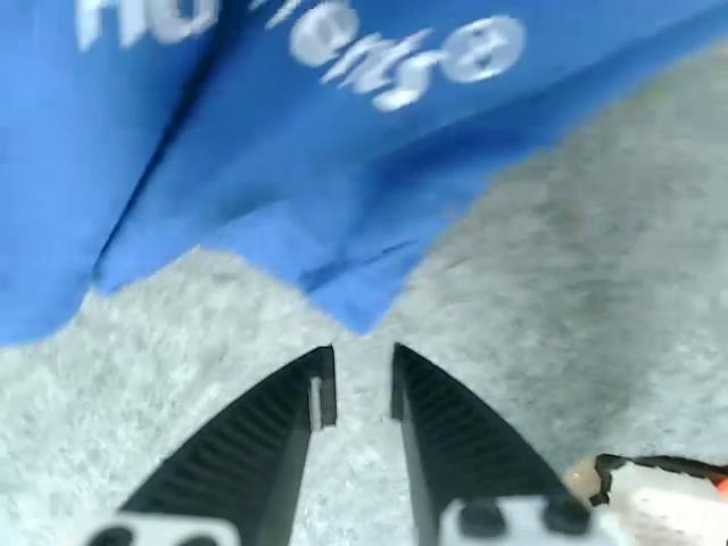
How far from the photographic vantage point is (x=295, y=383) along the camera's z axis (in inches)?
4.63

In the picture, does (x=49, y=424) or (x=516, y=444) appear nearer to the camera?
(x=516, y=444)

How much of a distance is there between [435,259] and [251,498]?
0.347ft

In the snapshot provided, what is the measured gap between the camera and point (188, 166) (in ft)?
0.439

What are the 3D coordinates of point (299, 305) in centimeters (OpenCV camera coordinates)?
(-1.8, 1.3, 17.6)

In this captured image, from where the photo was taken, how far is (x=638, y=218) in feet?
0.563

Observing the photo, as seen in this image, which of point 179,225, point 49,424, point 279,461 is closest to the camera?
point 279,461

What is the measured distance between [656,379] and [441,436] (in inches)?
7.03

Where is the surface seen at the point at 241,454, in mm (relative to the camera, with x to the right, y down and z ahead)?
(-20, 34, 94)

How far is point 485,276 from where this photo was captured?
179mm

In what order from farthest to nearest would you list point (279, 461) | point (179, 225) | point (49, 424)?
point (49, 424)
point (179, 225)
point (279, 461)

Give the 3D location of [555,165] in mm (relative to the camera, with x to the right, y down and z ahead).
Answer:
(60, -31, 155)

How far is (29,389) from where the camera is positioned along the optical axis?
18.5 centimetres

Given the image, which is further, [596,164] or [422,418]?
[596,164]

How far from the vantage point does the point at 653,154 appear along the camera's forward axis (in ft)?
0.513

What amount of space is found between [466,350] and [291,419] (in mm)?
111

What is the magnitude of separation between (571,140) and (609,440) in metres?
0.172

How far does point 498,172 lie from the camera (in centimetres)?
15.3

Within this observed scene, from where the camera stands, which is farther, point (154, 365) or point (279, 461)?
point (154, 365)

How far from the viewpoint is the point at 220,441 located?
0.097 metres

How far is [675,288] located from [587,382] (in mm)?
55

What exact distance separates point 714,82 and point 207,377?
0.610ft

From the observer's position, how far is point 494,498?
0.080 meters
